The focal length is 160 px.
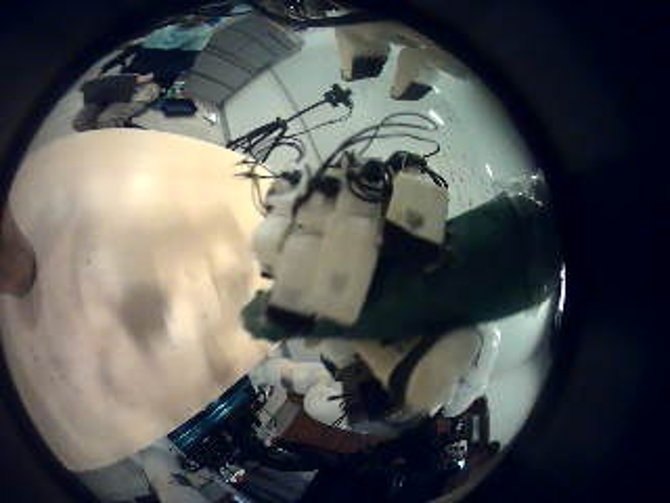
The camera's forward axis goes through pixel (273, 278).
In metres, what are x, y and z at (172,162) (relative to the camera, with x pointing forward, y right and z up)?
(0.308, -0.280, 0.316)

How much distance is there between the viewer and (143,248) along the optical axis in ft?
0.854

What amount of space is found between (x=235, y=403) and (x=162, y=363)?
299 millimetres

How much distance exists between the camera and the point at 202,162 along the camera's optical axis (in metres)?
0.384

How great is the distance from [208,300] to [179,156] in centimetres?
41.9

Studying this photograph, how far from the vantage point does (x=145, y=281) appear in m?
0.259

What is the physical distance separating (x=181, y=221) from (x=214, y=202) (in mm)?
131

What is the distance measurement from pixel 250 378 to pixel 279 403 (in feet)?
5.243

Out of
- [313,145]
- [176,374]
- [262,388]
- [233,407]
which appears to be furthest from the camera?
[313,145]

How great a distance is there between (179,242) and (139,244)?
93mm

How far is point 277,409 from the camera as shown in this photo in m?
1.471

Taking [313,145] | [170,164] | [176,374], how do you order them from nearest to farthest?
1. [176,374]
2. [170,164]
3. [313,145]

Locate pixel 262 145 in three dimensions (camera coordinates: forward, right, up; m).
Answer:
(0.947, -0.101, 1.003)

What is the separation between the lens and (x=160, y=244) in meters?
0.291

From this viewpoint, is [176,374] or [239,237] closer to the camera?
[176,374]

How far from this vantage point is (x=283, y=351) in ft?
5.373

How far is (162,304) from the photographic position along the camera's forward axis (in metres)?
0.282

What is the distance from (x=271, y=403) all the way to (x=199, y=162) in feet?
6.867

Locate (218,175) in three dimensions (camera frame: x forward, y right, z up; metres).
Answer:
(0.434, -0.187, 0.340)

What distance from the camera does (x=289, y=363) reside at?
0.452 m

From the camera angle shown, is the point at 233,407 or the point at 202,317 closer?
the point at 202,317

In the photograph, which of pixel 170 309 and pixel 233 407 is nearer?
pixel 170 309

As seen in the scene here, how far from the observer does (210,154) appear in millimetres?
409
